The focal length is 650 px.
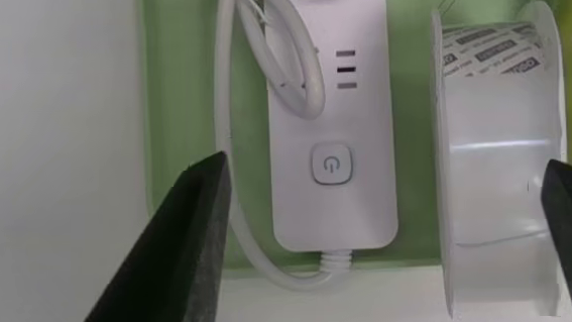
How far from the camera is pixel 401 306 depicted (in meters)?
0.276

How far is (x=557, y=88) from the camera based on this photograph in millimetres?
176

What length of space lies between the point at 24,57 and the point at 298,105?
0.498 feet

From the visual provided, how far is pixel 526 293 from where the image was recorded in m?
0.196

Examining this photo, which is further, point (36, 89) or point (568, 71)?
point (36, 89)

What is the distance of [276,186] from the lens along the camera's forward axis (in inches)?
9.90

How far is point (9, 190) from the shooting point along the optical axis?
0.314 m

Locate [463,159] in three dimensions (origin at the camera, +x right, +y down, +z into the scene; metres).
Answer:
(0.049, 0.000, 0.176)

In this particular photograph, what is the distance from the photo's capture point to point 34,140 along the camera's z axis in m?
0.314

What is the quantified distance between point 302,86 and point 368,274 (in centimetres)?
8.8

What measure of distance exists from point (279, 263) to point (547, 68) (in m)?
0.146

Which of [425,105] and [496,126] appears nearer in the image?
[496,126]

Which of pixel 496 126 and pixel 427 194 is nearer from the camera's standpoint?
pixel 496 126

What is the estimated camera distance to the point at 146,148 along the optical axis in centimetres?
29.7

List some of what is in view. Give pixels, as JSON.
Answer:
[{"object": "power strip", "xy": [337, 83]}]

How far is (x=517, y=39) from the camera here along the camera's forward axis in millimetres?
196

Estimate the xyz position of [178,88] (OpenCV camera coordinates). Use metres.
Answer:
(-0.048, -0.032, 0.301)

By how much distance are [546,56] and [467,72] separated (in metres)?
0.023
